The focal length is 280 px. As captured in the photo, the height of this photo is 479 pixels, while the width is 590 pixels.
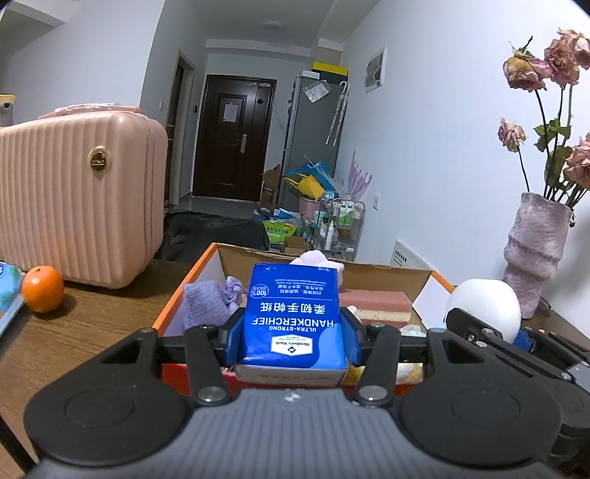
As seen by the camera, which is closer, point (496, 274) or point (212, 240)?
point (496, 274)

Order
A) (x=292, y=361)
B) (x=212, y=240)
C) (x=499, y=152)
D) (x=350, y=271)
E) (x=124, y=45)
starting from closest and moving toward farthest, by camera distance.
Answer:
1. (x=292, y=361)
2. (x=350, y=271)
3. (x=499, y=152)
4. (x=212, y=240)
5. (x=124, y=45)

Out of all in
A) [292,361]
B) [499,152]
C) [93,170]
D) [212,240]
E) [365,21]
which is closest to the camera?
[292,361]

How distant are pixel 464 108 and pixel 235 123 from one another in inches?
156.34

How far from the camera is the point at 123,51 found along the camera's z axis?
5.705ft

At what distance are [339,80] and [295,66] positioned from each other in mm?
1816

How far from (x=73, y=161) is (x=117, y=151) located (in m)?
0.067

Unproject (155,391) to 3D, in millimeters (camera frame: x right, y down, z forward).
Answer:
(-34, 36, 55)

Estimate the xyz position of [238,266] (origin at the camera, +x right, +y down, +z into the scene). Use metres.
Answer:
(-0.076, 0.029, 0.375)

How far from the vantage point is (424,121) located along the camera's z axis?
1.197 metres

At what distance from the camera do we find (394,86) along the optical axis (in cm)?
151.6

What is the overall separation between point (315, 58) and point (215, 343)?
12.790 ft

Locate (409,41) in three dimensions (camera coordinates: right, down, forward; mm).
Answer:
(725, -1285, 1261)

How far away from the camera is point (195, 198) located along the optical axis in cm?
449.5

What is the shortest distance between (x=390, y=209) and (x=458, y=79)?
0.862 meters

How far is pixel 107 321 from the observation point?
264mm

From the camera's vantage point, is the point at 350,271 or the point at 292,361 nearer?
the point at 292,361

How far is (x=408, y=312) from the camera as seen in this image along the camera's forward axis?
0.296 metres

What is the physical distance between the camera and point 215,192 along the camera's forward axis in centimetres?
454.7

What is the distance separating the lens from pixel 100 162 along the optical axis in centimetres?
24.9

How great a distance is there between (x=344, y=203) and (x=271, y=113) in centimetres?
311.0

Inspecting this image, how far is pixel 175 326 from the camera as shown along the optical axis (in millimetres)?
202

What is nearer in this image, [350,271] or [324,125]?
[350,271]
